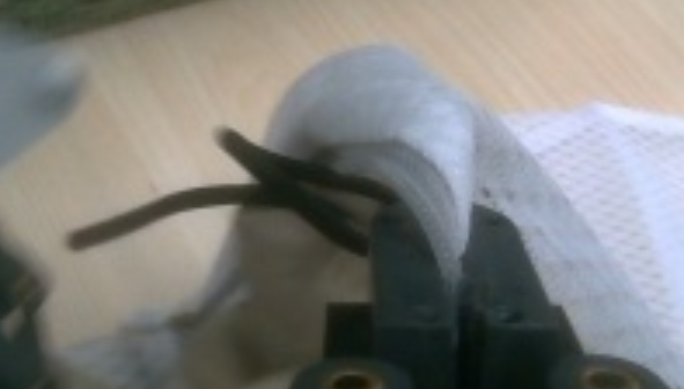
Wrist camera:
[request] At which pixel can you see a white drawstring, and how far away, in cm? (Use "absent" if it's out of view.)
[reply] absent
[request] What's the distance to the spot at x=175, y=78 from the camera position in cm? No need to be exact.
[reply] Around 32 cm.
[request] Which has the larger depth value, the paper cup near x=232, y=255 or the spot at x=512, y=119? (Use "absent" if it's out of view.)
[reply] absent
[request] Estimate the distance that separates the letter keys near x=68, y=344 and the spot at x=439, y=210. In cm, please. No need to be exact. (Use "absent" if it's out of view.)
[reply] absent
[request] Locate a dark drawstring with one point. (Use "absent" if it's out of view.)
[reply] x=164, y=210
